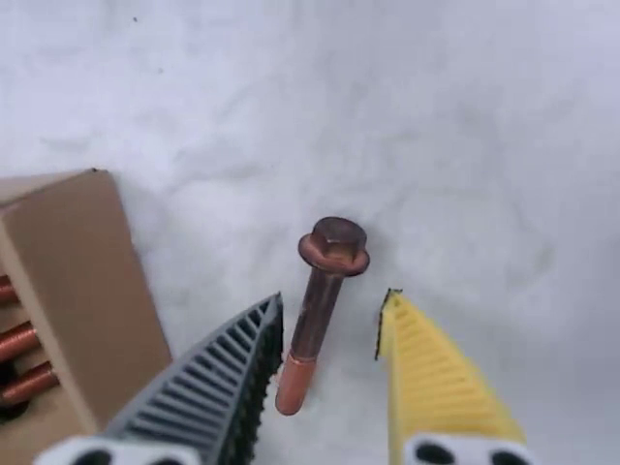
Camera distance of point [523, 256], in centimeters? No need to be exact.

14 cm.

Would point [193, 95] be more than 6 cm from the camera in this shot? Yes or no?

Yes.

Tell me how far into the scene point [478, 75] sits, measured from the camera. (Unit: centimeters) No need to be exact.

12 cm.

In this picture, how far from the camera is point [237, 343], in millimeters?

106 mm.

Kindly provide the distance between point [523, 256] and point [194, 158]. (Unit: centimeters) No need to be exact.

11 cm.

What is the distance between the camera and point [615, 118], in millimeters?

122 mm.

